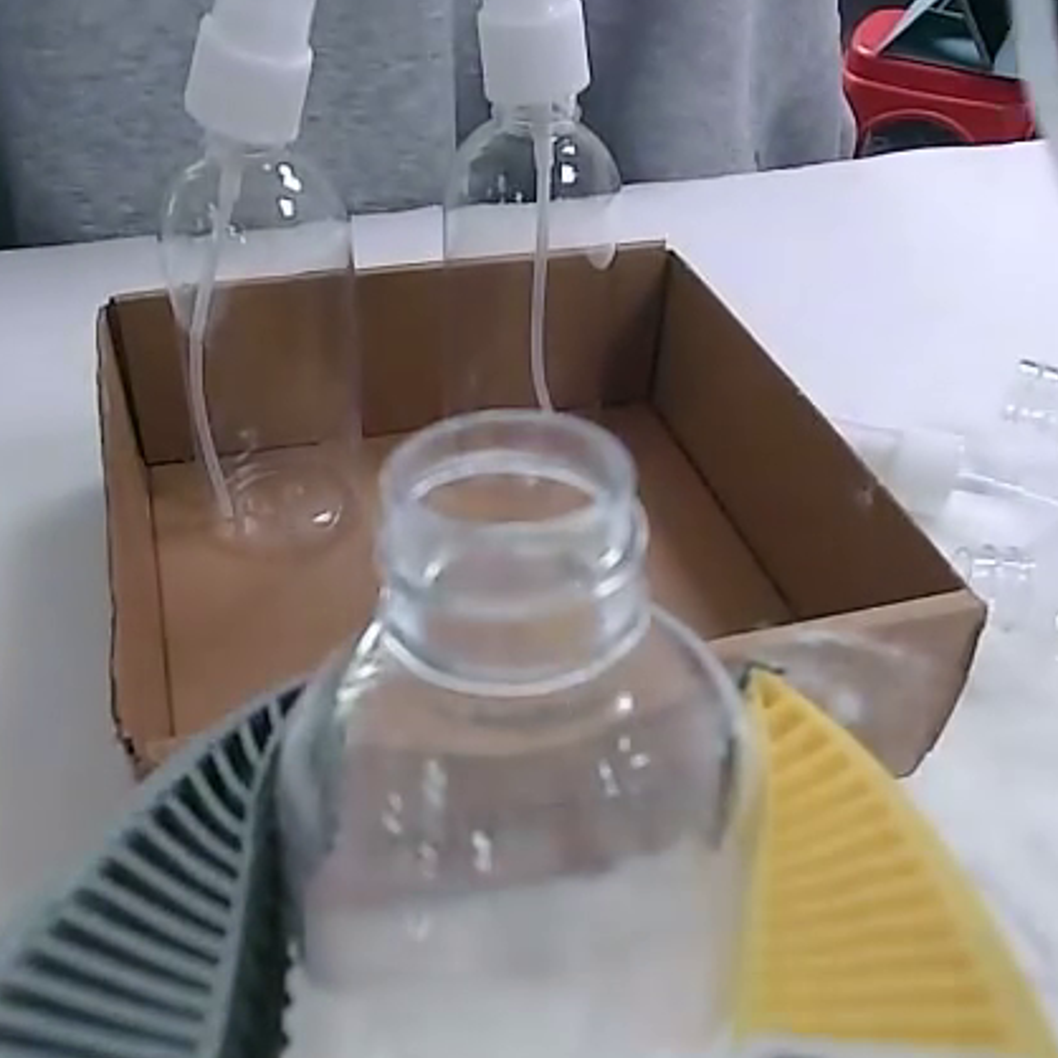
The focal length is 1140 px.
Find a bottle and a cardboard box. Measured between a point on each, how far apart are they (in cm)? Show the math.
Bottle: pixel (251, 211), depth ≈ 24.1 cm
Cardboard box: pixel (785, 558), depth ≈ 28.0 cm
Difference across the image ≈ 14.4 cm
Depth difference = 28.0 − 24.1 = 3.9 cm
Total distance = √(difference across the image² + depth difference²) = √(14.4² + 3.9²) = 14.9 cm
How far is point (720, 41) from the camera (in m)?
0.459
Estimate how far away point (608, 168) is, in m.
0.272
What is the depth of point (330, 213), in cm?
25.2
